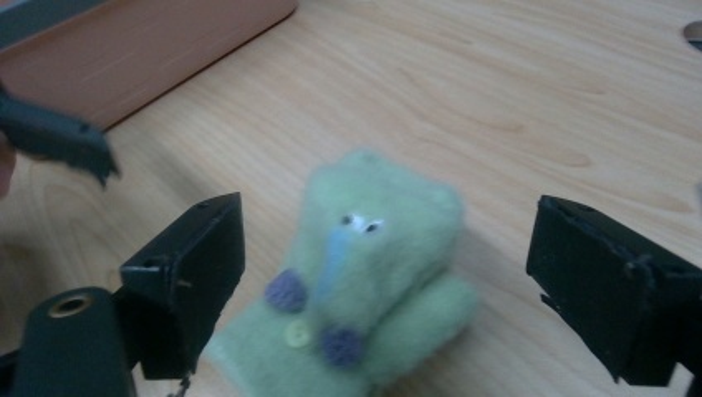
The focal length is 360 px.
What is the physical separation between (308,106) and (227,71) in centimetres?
8.1

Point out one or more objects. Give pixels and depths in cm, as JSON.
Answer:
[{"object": "top green glove", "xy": [365, 273], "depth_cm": 12.4}]

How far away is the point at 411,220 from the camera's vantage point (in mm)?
131

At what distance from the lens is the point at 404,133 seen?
22.9cm

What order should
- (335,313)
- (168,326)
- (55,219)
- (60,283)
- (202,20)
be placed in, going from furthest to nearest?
(202,20) > (55,219) > (60,283) > (335,313) > (168,326)

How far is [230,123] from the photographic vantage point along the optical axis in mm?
247

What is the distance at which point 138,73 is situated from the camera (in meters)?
0.245

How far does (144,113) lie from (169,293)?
0.241 m

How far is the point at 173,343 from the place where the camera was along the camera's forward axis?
0.067 metres

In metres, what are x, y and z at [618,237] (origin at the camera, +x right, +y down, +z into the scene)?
(0.052, 0.008, 0.070)

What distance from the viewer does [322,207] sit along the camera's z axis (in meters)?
0.142

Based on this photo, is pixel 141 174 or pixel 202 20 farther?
pixel 202 20

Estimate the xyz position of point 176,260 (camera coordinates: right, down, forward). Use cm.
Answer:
(-3.2, 1.1, 6.5)

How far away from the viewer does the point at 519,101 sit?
23.7 cm

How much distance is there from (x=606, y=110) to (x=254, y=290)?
24.0cm

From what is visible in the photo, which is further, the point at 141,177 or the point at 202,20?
the point at 202,20

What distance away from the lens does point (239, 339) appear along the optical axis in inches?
5.54

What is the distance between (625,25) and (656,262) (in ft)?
0.992
